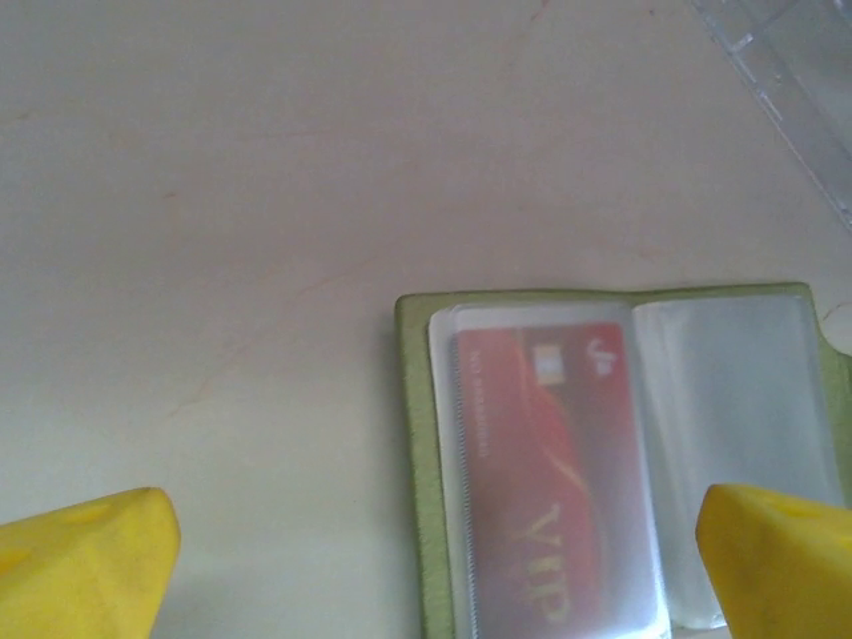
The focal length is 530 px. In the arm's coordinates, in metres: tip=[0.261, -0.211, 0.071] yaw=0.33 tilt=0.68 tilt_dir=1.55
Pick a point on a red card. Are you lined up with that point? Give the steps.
Red card: pixel (553, 466)
Where the gripper would land, going straight down: (382, 478)
Offset right in the image: about 0.044 m
Offset up in the image: about 0.003 m
Image right, in the arm's axes = (cos(yaw), sin(yaw)) = (cos(0.33), sin(0.33)) = (0.946, 0.324)
Image up, in the arm's axes = (-sin(yaw), cos(yaw)) = (-0.324, 0.946)
Move = offset right * image right + offset up * image up = 0.044 * (0.946, 0.324) + 0.003 * (-0.324, 0.946) = (0.041, 0.017) m
Goal = tip + move = (0.261, -0.211) + (0.041, 0.017) = (0.302, -0.194) m
Length of the move = sqrt(0.041^2 + 0.017^2) = 0.044 m
Lined up (within 0.02 m)? 0.044 >= 0.02, so no
